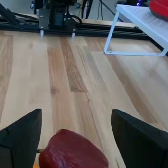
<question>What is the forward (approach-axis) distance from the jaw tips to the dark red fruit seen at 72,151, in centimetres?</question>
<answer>5.2 centimetres</answer>
